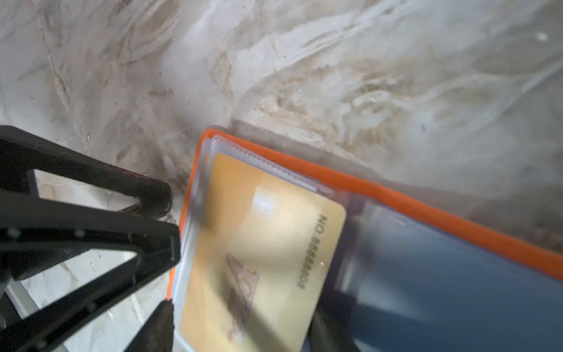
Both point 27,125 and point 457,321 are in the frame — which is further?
point 27,125

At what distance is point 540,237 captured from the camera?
8.1cm

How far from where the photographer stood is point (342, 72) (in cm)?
9.5

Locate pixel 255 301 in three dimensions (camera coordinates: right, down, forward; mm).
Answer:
(-11, 43, 99)

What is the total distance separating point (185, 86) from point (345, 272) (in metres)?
0.101

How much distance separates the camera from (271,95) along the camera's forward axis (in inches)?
4.13

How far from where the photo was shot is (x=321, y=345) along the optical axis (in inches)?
3.29

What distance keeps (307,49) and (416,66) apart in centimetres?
3.6

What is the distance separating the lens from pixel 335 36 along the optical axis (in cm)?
9.4

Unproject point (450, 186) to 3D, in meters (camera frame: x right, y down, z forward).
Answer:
(0.049, 0.003, 0.087)

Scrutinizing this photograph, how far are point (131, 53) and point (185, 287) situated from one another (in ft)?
0.391

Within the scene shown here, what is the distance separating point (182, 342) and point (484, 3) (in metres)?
0.161

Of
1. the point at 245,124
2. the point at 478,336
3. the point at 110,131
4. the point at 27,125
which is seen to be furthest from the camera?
the point at 27,125

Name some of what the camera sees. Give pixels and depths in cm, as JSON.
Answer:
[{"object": "card", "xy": [261, 248], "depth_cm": 9.5}]

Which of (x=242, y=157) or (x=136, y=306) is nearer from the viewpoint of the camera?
(x=242, y=157)

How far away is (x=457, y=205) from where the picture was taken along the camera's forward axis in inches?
3.42

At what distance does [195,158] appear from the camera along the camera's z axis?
11.9 cm

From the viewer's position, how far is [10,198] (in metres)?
0.062
